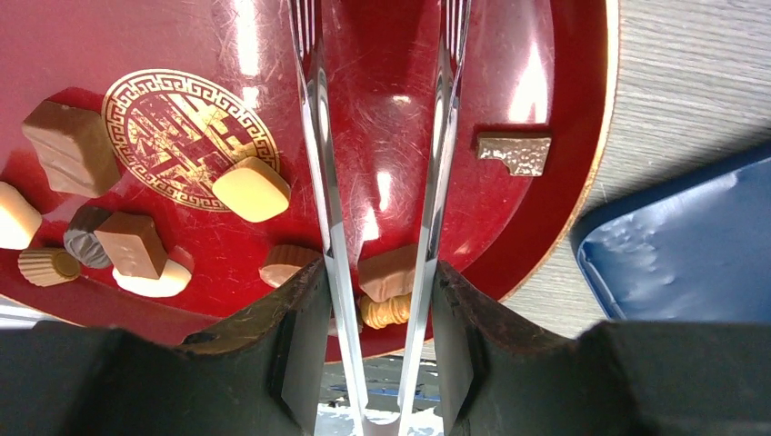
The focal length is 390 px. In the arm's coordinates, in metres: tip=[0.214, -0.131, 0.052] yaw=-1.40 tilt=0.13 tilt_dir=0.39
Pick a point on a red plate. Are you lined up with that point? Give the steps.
Red plate: pixel (210, 44)
Where the gripper would land: (382, 201)
Gap right in the image ≈ -0.058 m
Gap up in the image ≈ 0.069 m
Image right, in the arm's axes = (cos(yaw), sin(yaw)) = (cos(-1.40), sin(-1.40)) = (0.170, -0.985)
Image up, in the arm's axes = (-sin(yaw), cos(yaw)) = (0.985, 0.170)
Move = gap right × image right + gap up × image up = -0.058 × (0.170, -0.985) + 0.069 × (0.985, 0.170) = (0.058, 0.069) m
Goal = tip + move = (0.214, -0.131) + (0.058, 0.069) = (0.272, -0.062) m
Length of the move = √(0.058² + 0.069²) = 0.090 m
Lined up (within 0.02 m)? 0.090 ≥ 0.02, so no
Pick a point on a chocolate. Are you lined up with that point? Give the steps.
Chocolate: pixel (65, 132)
Where the gripper would land: (382, 201)
Gap right in the image ≈ -0.116 m
Gap up in the image ≈ 0.041 m
Image right, in the arm's axes = (cos(yaw), sin(yaw)) = (cos(-1.40), sin(-1.40)) = (0.170, -0.985)
Image up, in the arm's axes = (-sin(yaw), cos(yaw)) = (0.985, 0.170)
Move = gap right × image right + gap up × image up = -0.116 × (0.170, -0.985) + 0.041 × (0.985, 0.170) = (0.021, 0.121) m
Goal = tip + move = (0.214, -0.131) + (0.021, 0.121) = (0.235, -0.010) m
Length of the move = √(0.021² + 0.121²) = 0.123 m
Lined up (within 0.02 m)? 0.123 ≥ 0.02, so no
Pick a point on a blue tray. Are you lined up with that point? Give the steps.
Blue tray: pixel (673, 244)
Where the gripper would land: (382, 201)
Gap right in the image ≈ 0.139 m
Gap up in the image ≈ -0.021 m
Image right, in the arm's axes = (cos(yaw), sin(yaw)) = (cos(-1.40), sin(-1.40)) = (0.170, -0.985)
Image up, in the arm's axes = (-sin(yaw), cos(yaw)) = (0.985, 0.170)
Move = gap right × image right + gap up × image up = 0.139 × (0.170, -0.985) + (-0.021) × (0.985, 0.170) = (0.003, -0.140) m
Goal = tip + move = (0.214, -0.131) + (0.003, -0.140) = (0.217, -0.271) m
Length of the move = √(0.003² + (-0.140)²) = 0.140 m
Lined up (within 0.02 m)? 0.140 ≥ 0.02, so no
